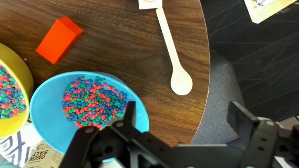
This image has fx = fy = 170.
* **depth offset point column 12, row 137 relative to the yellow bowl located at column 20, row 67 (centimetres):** 8.3
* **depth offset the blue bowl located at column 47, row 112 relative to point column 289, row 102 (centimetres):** -126.5
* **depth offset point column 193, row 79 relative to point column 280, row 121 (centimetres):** -133.8
